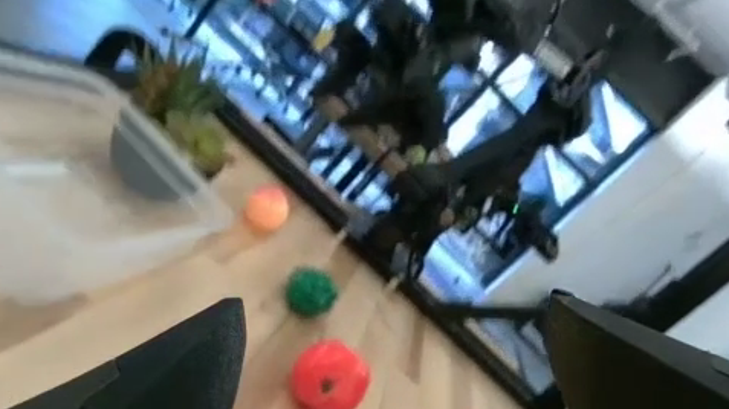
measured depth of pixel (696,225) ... 3.96 m.
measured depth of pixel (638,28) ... 4.04 m.
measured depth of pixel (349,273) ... 0.68 m.
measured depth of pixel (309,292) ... 0.48 m.
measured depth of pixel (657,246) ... 4.02 m.
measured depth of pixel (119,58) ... 0.64 m.
